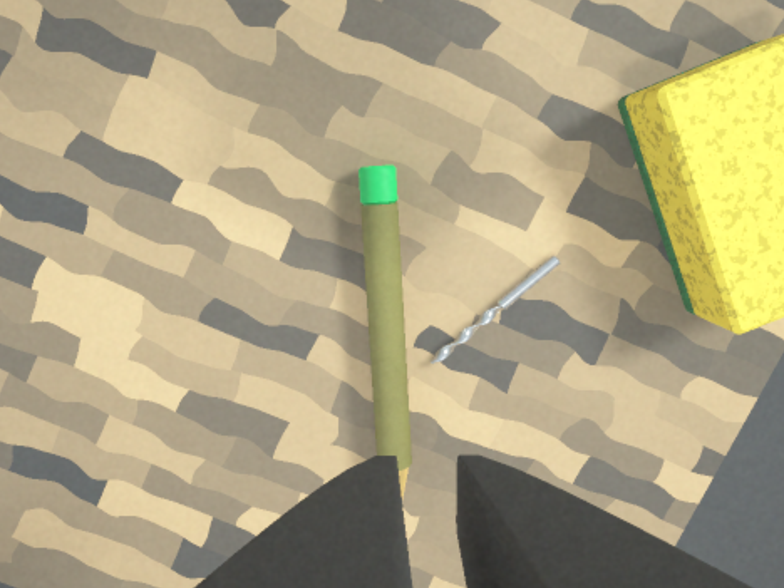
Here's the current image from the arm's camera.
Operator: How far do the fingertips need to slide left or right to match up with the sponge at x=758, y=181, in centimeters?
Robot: right by 11.8 cm
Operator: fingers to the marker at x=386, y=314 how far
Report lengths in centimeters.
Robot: 10.9 cm
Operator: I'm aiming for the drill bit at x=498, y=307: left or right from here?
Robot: right
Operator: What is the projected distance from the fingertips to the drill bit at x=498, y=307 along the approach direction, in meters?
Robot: 0.119 m
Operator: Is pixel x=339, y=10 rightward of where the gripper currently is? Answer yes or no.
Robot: no
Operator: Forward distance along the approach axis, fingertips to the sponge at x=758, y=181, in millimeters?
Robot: 90 mm
